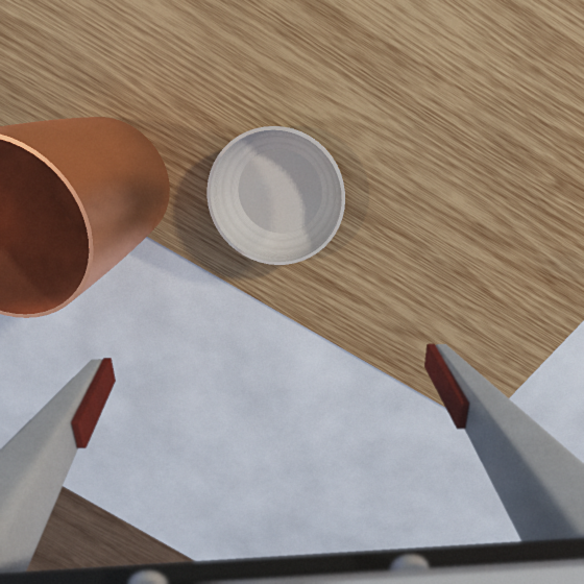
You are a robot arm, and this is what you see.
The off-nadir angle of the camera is 25 deg.
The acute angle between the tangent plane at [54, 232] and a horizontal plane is 87 deg.
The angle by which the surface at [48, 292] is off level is 89 deg.
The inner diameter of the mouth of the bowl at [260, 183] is 84 millimeters.
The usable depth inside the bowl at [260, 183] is 20 millimeters.
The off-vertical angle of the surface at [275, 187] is 90 deg.
